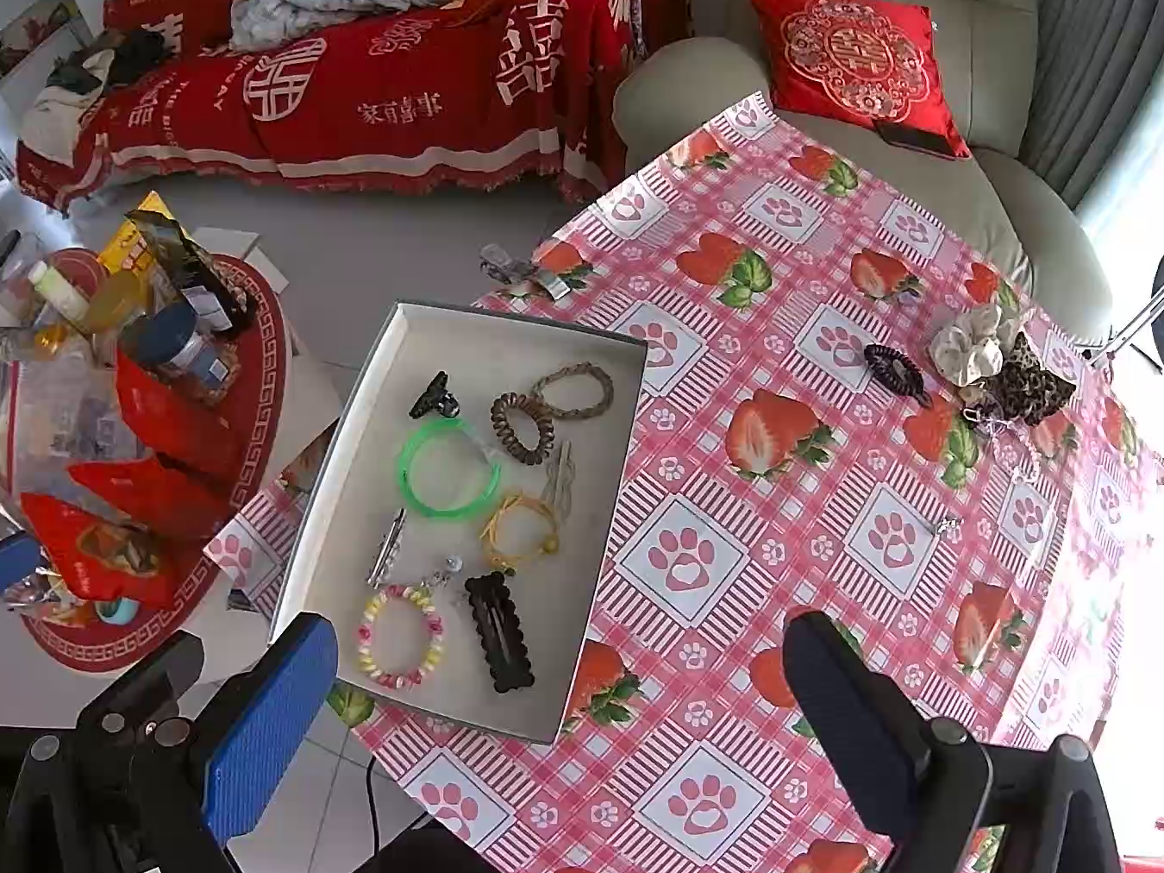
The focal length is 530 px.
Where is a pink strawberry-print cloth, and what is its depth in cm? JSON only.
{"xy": [680, 787], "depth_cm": 30.5}
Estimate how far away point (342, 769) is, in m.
0.80
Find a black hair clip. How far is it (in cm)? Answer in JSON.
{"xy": [435, 398], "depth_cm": 39.2}
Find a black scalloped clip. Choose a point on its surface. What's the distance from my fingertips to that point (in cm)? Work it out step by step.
Where the fingertips would meet: pixel (562, 613), depth ≈ 12.9 cm
Black scalloped clip: pixel (497, 624), depth ≈ 34.4 cm
Forward = object depth - fingertip depth = 34.4 - 12.9 = 21.5 cm
Right of the fingertips ≈ -4.2 cm
Down from the fingertips ≈ 6.9 cm
Distance = sqrt(forward^2 + right^2 + down^2) = sqrt(21.5^2 + (-4.2)^2 + 6.9^2) = 23.0 cm
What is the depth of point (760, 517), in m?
0.37
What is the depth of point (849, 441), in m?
0.39
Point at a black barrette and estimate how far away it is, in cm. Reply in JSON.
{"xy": [885, 362], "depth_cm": 40.2}
